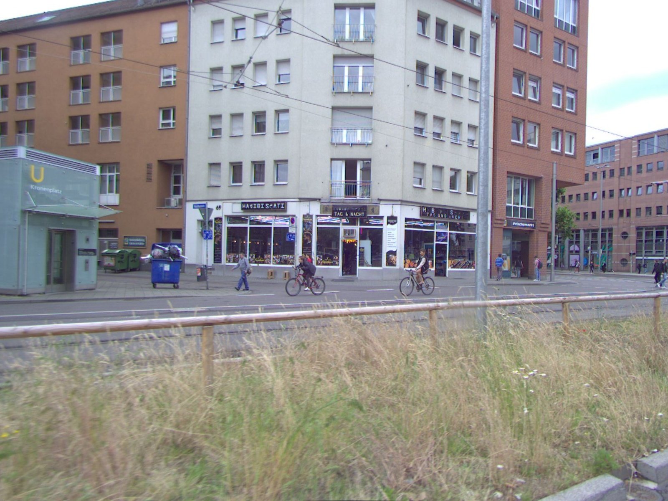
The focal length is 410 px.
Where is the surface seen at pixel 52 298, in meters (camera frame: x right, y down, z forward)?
(-8.17, 1.36, 12.48)

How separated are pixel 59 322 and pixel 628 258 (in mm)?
73048

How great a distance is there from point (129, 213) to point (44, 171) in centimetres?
1566

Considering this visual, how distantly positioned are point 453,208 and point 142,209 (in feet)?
68.0

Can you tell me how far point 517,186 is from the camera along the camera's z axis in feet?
97.5

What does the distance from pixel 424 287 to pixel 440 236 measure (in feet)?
33.5

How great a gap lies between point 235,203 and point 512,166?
19.1 metres

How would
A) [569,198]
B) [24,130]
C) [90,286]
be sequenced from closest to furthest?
[90,286] < [24,130] < [569,198]

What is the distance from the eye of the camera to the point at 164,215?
28.2 metres

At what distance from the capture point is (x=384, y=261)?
23903 mm

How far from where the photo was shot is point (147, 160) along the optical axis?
28.7 meters

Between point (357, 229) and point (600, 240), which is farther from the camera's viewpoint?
point (600, 240)

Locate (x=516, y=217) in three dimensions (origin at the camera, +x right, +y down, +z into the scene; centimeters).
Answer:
(1337, -234, 2936)

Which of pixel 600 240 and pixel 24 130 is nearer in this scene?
pixel 24 130

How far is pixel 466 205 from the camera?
2651 centimetres

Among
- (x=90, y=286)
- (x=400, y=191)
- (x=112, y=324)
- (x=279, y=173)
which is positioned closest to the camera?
(x=112, y=324)

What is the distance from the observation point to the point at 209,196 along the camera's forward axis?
26693 millimetres

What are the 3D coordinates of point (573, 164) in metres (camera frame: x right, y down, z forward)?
(18.86, -6.49, 31.34)

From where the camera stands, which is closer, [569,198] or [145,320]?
[145,320]

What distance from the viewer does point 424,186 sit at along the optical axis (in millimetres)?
24897

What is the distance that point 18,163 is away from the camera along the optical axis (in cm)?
1344

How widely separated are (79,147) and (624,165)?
71.5 metres

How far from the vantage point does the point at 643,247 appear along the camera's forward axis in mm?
59651
